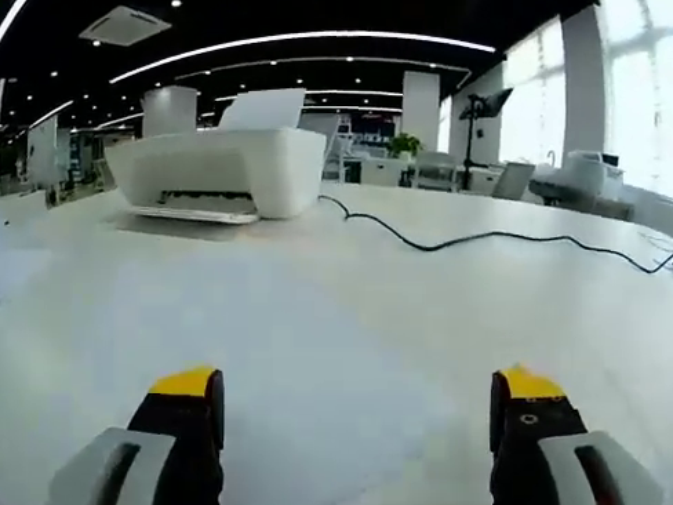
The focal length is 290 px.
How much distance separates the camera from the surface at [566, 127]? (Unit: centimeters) Somewhere near 193.4 centimeters.
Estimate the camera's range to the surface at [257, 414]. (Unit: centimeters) Its depth is about 12.2 centimeters.
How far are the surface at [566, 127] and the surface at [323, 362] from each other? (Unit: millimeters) Looks like 3077 millimeters.
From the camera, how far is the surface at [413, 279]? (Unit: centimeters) It's 27.4 centimeters away.
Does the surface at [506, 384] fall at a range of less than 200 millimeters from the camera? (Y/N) Y.
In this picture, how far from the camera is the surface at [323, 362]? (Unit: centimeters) I'd estimate 16.3 centimeters.
